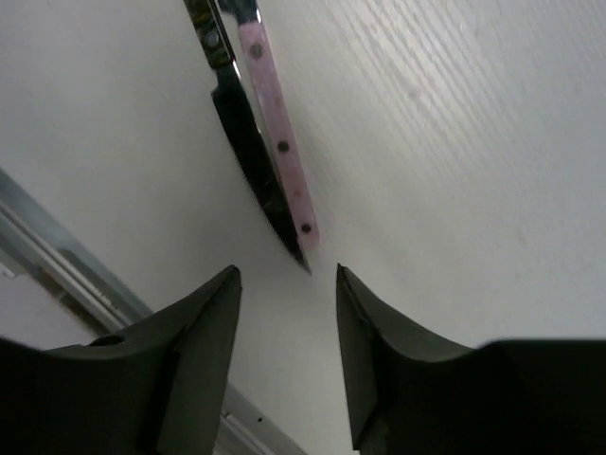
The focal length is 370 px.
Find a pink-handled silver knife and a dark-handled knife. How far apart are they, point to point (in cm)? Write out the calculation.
Pink-handled silver knife: pixel (251, 28), depth ≈ 17.2 cm
Dark-handled knife: pixel (230, 100), depth ≈ 18.5 cm
Difference across the image ≈ 3.1 cm
Depth difference = 18.5 − 17.2 = 1.3 cm
Straight-line distance = √(difference across the image² + depth difference²) = √(3.1² + 1.3²) = 3.4 cm
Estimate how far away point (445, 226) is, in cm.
20.9
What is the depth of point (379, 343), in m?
0.076
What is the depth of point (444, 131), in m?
0.189
